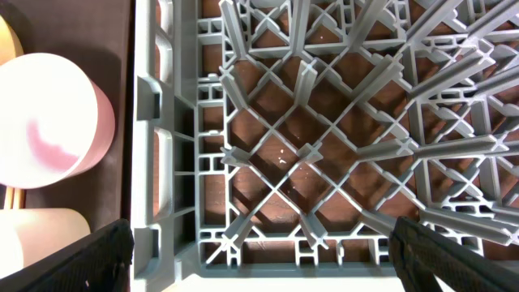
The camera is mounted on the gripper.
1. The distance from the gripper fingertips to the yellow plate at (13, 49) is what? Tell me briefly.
About 13.2 in.
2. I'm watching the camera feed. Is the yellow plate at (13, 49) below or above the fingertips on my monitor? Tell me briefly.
The yellow plate at (13, 49) appears above the fingertips in the photo.
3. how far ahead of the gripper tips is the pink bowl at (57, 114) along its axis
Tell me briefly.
Roughly 7.4 in.
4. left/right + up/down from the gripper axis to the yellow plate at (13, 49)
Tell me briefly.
You'd move 10.0 in left and 1.9 in up.
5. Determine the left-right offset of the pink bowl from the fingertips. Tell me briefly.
Close to 8.3 in left.
